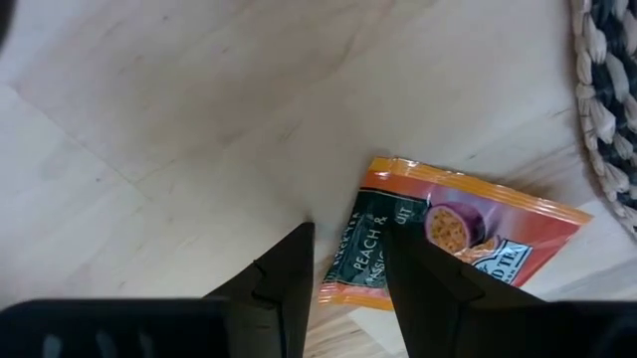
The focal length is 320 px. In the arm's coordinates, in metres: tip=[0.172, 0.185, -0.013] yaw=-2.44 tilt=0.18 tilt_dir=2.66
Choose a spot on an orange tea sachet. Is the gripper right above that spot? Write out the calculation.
Orange tea sachet: pixel (467, 223)
Spot straight below the gripper: (349, 237)
Offset right in the picture ≈ 0.040 m
Offset up in the picture ≈ 0.004 m
Picture right, in the arm's axes = (cos(yaw), sin(yaw)) = (cos(-2.44), sin(-2.44)) = (-0.764, -0.645)
Picture up, in the arm's axes = (-sin(yaw), cos(yaw)) = (0.645, -0.764)
Move = offset right · picture right + offset up · picture up = 0.040 · (-0.764, -0.645) + 0.004 · (0.645, -0.764) = (-0.028, -0.029) m
Target = tip + move = (0.172, 0.185) + (-0.028, -0.029) = (0.144, 0.156) m
Distance to move = √((-0.028)² + (-0.029)²) = 0.040 m
Lined up (within 0.02 m)? 0.040 ≥ 0.02, so no
